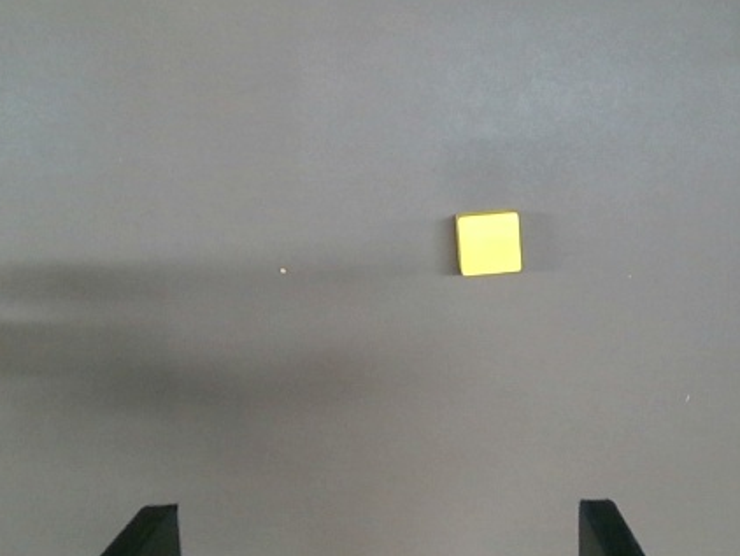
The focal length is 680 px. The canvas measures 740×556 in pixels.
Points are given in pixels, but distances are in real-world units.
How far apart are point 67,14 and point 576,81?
1.446ft

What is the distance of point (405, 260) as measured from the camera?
61.0 centimetres

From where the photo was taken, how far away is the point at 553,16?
0.564 meters

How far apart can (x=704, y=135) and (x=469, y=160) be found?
208mm

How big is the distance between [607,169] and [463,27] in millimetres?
176

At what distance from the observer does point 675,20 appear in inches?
21.87

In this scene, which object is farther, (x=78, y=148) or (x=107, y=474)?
(x=107, y=474)

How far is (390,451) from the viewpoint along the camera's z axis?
642mm

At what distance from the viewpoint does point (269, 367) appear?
2.088ft

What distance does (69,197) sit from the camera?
62.4 centimetres

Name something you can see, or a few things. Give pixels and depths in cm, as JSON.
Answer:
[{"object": "block", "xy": [488, 242], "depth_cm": 55.8}]

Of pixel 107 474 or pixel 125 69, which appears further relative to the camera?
pixel 107 474

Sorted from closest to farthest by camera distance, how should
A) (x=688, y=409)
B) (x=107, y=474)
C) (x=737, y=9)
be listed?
(x=737, y=9), (x=688, y=409), (x=107, y=474)

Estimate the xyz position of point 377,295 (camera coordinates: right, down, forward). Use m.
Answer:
(0.008, 0.016, 0.617)

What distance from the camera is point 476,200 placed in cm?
59.6

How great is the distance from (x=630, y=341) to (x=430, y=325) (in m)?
0.184

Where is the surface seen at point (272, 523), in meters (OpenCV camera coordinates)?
(-0.092, 0.236, 0.663)

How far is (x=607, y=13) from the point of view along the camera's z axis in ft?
1.835
